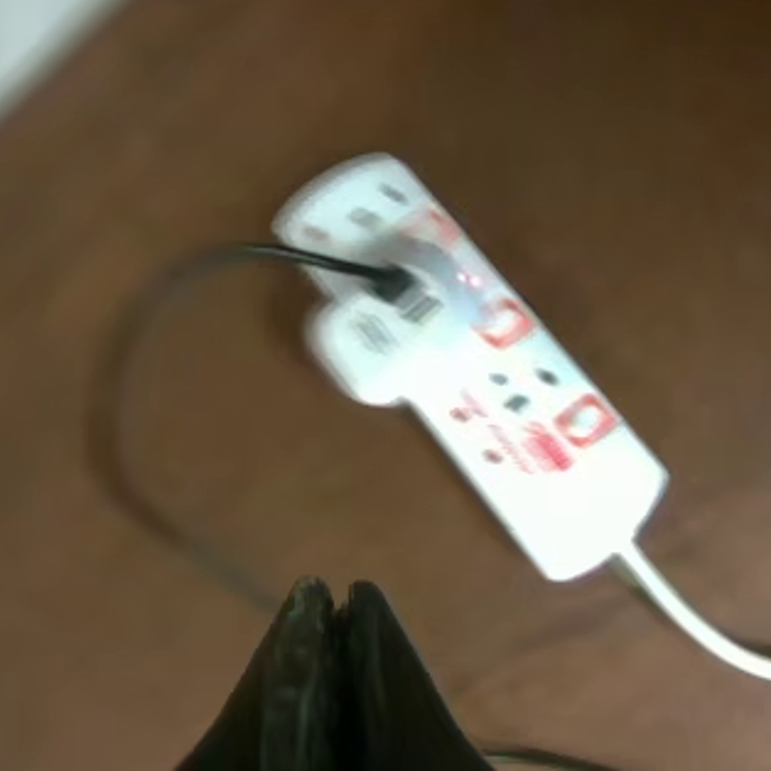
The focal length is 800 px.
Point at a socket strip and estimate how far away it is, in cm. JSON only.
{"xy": [534, 435], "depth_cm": 34.2}
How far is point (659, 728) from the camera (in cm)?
33.6
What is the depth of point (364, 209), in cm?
37.5
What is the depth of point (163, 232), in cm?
43.3
